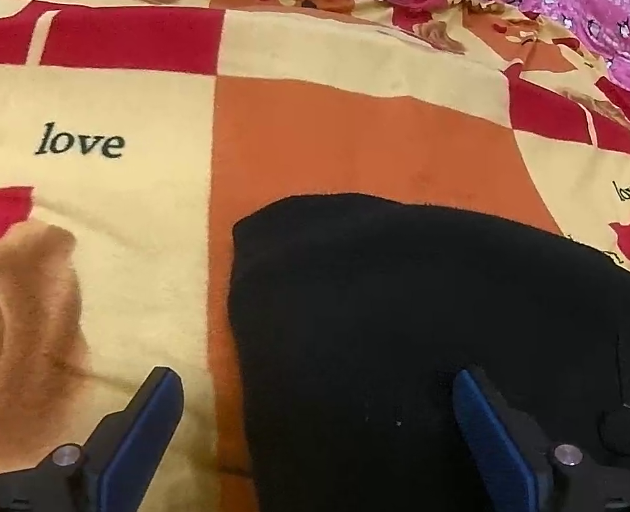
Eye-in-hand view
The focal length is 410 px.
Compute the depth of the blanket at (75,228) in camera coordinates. About 166 mm.
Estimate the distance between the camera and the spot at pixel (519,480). Roughly 66 mm from the viewpoint.
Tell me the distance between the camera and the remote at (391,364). I don't see the remote anywhere in the frame.
